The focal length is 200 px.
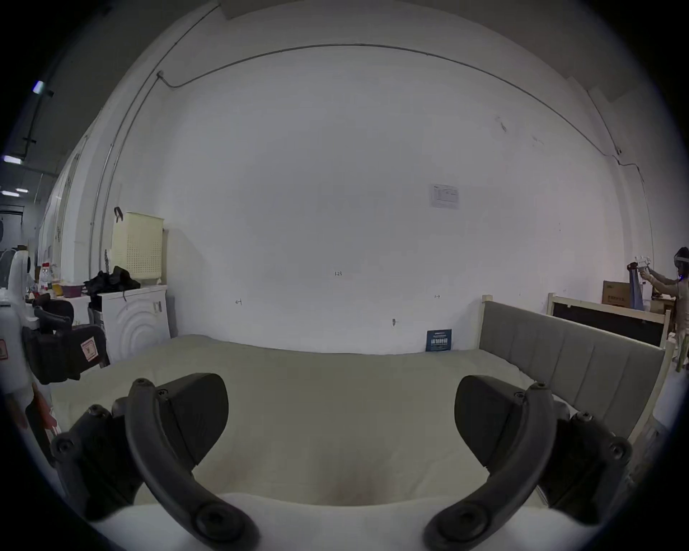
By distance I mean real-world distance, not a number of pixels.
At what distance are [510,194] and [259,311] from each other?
2.019m

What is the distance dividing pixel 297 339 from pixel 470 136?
195.8cm

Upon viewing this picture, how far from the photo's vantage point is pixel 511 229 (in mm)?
1170

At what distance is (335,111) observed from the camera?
115.4 cm

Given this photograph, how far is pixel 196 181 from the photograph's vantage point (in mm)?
1190

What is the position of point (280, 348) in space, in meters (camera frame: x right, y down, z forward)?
(-0.409, 0.465, 1.220)

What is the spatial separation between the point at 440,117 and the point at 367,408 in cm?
188.6

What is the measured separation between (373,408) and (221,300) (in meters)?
1.153

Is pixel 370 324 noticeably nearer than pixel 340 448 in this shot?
No

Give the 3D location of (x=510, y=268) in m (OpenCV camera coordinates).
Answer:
(1.219, -0.056, 1.182)

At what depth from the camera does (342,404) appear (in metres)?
0.654

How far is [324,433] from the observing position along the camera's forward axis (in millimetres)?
494

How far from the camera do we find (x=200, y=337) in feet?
3.902

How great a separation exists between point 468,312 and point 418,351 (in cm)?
42.6

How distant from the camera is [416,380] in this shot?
0.817 m

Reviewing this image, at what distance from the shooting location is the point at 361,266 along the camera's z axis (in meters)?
1.196

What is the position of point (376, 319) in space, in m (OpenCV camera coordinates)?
(0.192, 0.262, 1.206)

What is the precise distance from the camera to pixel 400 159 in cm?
116.5

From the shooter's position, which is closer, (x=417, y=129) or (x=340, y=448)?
(x=340, y=448)

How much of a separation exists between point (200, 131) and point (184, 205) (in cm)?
69.6

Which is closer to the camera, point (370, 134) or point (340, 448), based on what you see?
point (340, 448)
